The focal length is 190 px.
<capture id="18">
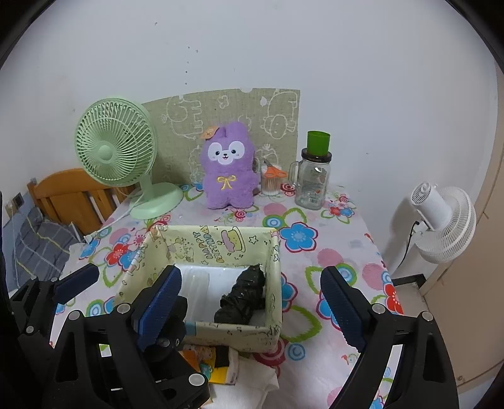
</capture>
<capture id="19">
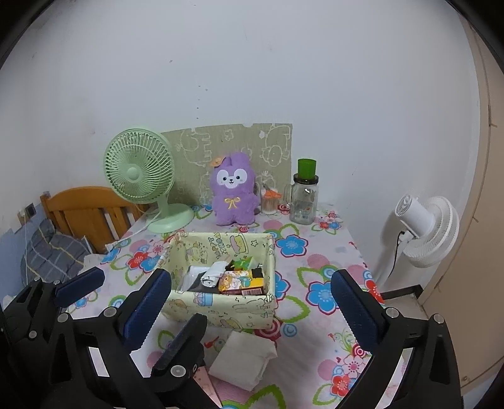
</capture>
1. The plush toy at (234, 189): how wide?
Approx. 5.1 inches.
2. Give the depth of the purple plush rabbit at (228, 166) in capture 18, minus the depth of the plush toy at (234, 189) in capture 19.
-4.3 inches.
